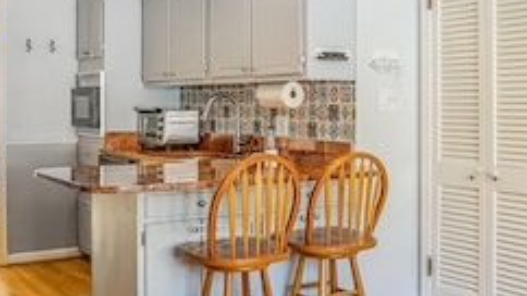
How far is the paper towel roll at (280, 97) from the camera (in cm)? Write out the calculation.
Edges: (255, 95), (305, 95)
Real size ~ 28.1 cm
Apparent size = 305 - 255 = 50 px
Focal length ~ 750 px
Distance = focal length * real size / apparent size = 750 * 28.1 / 50 = 421.5 cm
